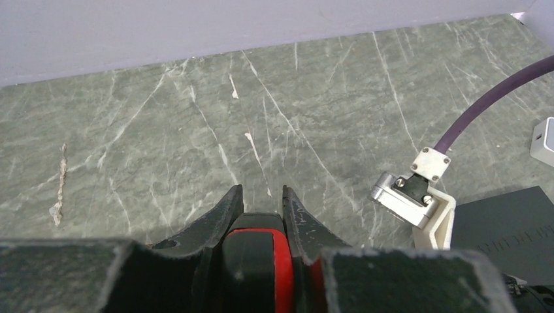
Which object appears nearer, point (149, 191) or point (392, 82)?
point (149, 191)

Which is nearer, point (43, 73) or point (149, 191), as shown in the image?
point (149, 191)

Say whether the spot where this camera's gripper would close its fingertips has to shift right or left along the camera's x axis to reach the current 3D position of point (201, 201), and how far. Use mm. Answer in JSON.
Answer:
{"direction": "left", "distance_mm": 78}

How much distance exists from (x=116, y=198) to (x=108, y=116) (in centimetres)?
12.1

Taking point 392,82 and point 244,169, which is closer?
point 244,169

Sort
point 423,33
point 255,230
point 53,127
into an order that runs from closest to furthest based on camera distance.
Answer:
point 255,230 → point 53,127 → point 423,33

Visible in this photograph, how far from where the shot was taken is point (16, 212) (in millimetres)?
295

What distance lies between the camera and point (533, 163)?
385 millimetres

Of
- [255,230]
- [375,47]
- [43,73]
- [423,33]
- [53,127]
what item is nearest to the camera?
[255,230]

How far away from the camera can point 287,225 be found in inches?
3.69

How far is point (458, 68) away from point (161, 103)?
18.97 inches

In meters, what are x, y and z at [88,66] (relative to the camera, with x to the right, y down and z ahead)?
(-0.267, -0.131, 0.397)

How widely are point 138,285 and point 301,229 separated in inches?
2.43

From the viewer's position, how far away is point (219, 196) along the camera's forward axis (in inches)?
12.72

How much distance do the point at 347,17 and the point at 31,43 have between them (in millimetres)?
454

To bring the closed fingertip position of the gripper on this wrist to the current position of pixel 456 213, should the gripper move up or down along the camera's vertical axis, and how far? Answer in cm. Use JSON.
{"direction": "down", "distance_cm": 4.4}

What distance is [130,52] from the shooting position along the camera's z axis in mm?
401

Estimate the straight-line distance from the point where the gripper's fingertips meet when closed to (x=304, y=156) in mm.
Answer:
215

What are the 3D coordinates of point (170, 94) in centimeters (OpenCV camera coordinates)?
(-14.7, -9.0, 39.3)

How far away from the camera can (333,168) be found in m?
0.355

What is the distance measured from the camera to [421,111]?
416mm

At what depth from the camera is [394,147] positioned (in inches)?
14.92

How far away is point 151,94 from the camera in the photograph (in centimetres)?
39.1

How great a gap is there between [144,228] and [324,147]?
23.4cm

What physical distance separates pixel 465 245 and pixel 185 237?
315 mm

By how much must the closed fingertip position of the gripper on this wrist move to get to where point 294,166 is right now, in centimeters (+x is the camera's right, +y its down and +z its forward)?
(2.9, -0.7, 20.2)

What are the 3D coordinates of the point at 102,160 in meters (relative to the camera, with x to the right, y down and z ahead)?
(-0.207, 0.002, 0.334)
